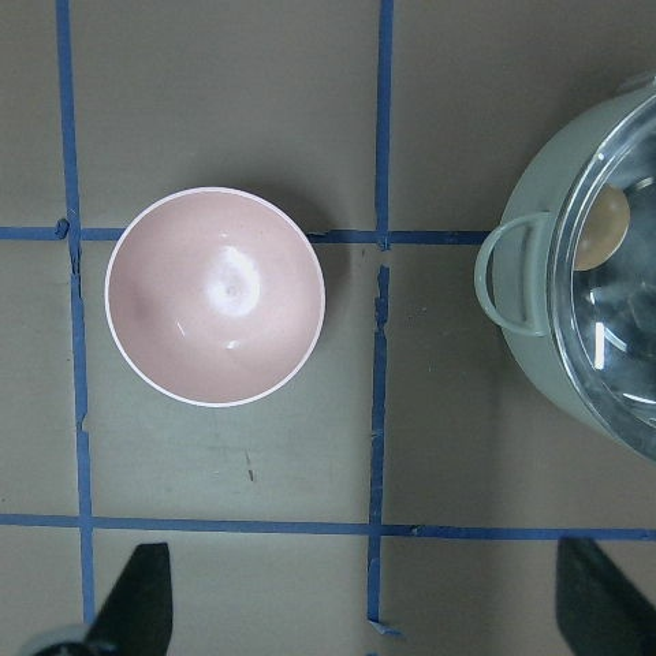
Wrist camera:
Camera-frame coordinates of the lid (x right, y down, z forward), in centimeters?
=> (23.3, -6.0, 43.8)
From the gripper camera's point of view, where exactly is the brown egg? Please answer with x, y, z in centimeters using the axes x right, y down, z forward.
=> (19.0, -7.0, 40.4)
